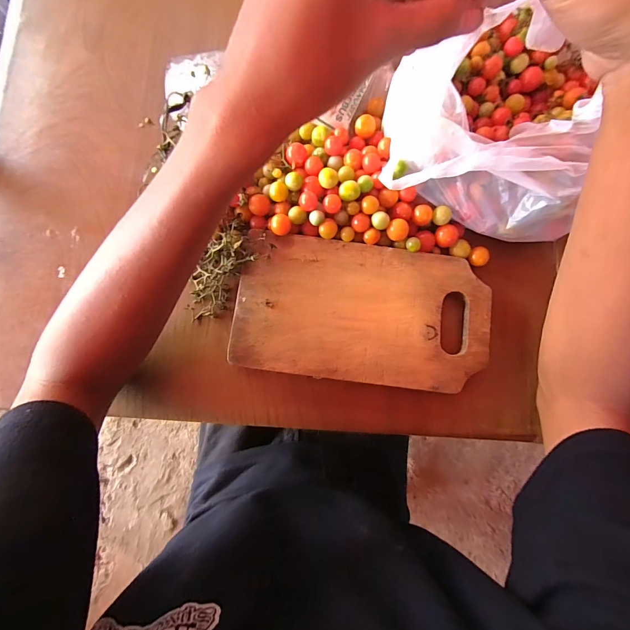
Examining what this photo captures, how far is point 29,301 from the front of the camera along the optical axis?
31.8 cm

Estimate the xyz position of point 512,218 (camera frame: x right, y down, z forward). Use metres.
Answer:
(0.182, -0.088, 0.301)

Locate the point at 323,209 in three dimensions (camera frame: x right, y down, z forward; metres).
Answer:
(0.008, -0.100, 0.314)

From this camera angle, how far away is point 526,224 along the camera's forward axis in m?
0.300

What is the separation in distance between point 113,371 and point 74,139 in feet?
0.882

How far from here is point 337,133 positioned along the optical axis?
32.7 cm

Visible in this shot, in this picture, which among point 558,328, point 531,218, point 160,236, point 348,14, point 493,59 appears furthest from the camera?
point 493,59

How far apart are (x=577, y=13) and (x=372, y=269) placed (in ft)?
0.680

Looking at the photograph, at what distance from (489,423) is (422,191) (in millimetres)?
238

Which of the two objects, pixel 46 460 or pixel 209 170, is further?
pixel 46 460

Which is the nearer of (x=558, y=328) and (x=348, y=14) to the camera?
(x=348, y=14)

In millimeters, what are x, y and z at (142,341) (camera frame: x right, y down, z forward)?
(-129, 20, 246)

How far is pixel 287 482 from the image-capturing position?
415 mm

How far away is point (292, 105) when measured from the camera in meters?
0.155

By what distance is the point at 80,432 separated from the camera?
220 millimetres

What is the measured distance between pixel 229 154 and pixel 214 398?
224 millimetres

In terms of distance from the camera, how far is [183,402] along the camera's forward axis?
311mm

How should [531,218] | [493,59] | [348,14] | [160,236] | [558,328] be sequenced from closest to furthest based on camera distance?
[348,14] < [160,236] < [558,328] < [531,218] < [493,59]

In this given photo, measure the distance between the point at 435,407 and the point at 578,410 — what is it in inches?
4.35

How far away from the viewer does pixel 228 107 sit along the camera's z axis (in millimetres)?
152

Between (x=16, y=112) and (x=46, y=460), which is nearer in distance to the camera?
(x=46, y=460)

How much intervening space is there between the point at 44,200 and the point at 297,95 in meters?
0.323

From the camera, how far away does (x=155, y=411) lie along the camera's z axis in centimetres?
30.9
